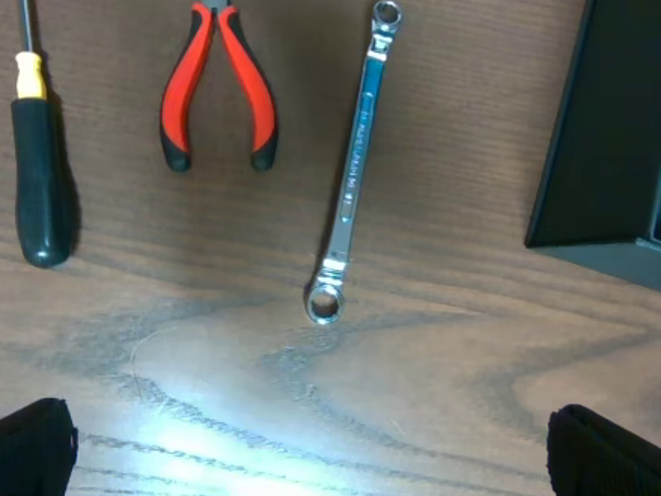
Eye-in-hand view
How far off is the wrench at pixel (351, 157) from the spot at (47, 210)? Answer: ~142 millimetres
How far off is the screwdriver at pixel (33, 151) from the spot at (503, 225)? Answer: ~232 millimetres
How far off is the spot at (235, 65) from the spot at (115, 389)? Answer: ~166 millimetres
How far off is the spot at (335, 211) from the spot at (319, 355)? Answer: ~72 millimetres
